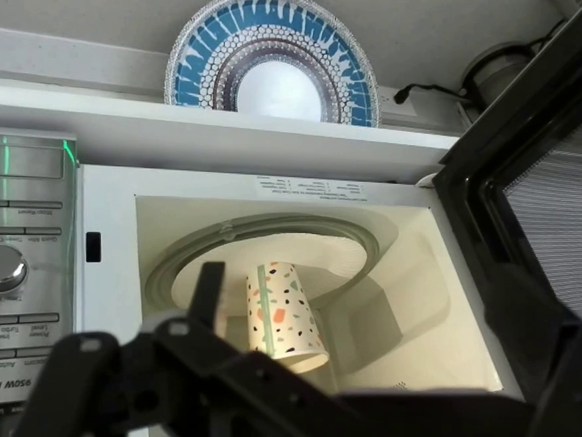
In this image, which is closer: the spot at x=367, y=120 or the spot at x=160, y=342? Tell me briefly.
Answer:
The spot at x=160, y=342 sits closer.
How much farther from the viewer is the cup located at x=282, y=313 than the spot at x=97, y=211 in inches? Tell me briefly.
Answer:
Around 5.2 inches deeper.
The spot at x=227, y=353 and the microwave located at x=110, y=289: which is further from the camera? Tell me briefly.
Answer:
the microwave located at x=110, y=289
